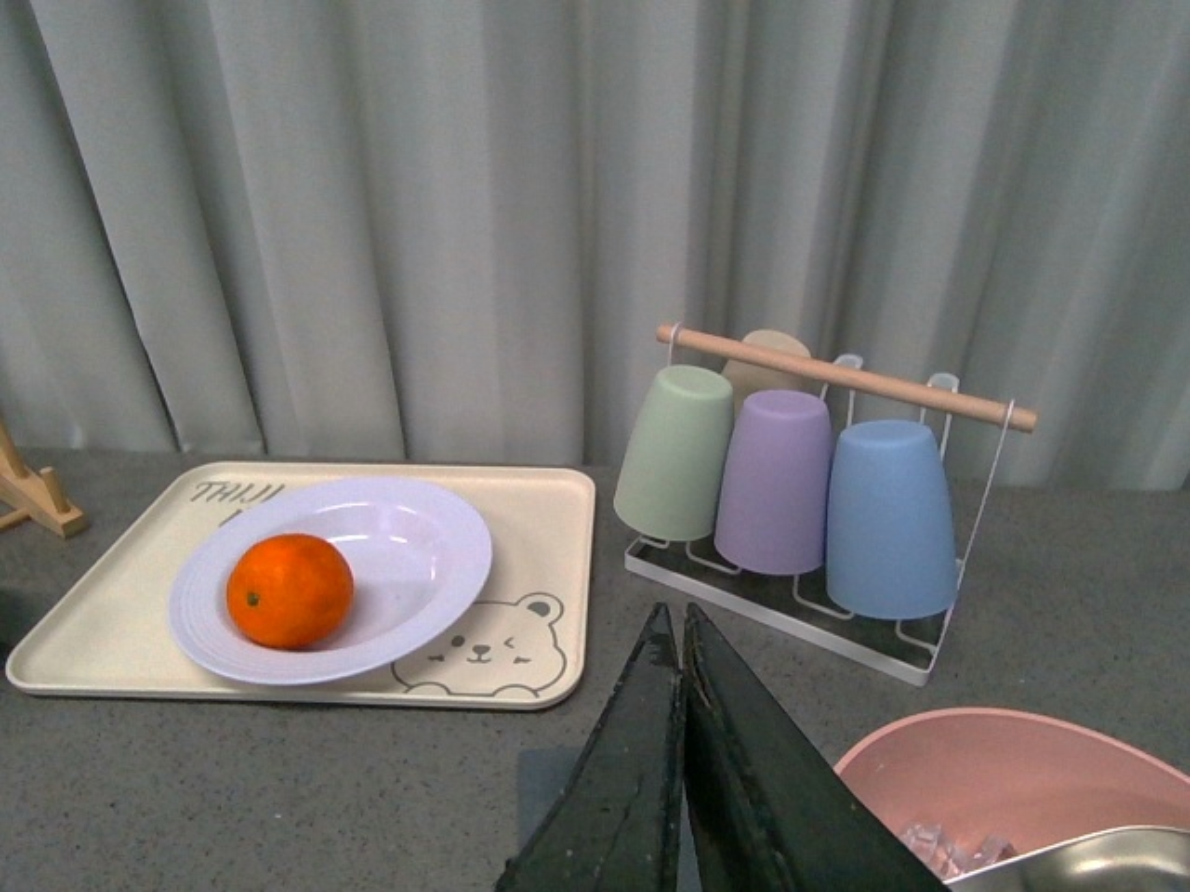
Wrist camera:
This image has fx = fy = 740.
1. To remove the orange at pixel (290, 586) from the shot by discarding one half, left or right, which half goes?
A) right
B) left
B)
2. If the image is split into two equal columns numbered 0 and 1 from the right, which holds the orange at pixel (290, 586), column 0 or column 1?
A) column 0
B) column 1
B)
